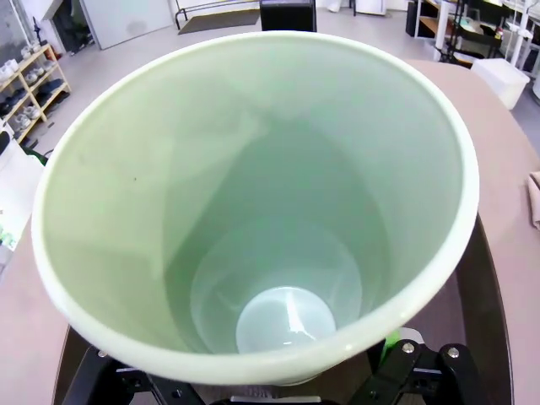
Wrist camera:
Along the camera's viewing axis, the tumbler at pixel (262, 211) is 14.9 centimeters out.
Of the two, point (385, 217) and point (64, 36), the farther is point (64, 36).
Point (310, 127) is at a depth of 12.1 centimeters.
Weighing point (265, 192) against point (276, 94) for camera distance, the nearer is point (276, 94).
Looking through the camera, point (199, 309) is about 14.3 centimeters away.
The distance from the camera to point (338, 116) is 11.2 centimeters.
The vector from point (64, 36) to the tumbler at pixel (262, 211) has a length of 510.2 centimeters.
The straight-line distance between point (385, 217) and point (265, 192) is 5.8 centimeters.
